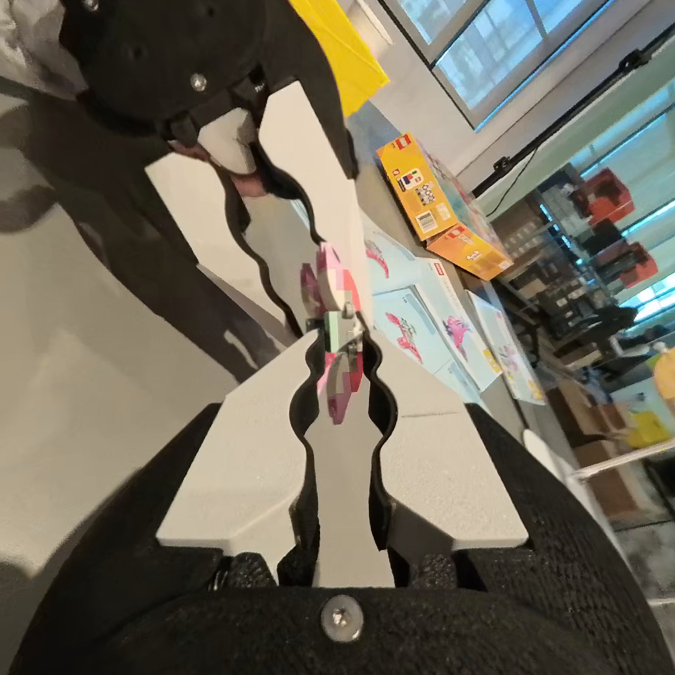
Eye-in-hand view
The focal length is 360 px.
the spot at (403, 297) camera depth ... 41 cm
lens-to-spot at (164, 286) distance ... 20 cm
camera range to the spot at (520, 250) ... 388 cm
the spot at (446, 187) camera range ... 58 cm
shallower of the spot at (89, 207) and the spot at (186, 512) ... the spot at (186, 512)
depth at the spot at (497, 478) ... 7 cm
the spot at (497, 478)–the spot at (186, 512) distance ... 6 cm
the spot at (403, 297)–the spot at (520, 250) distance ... 402 cm
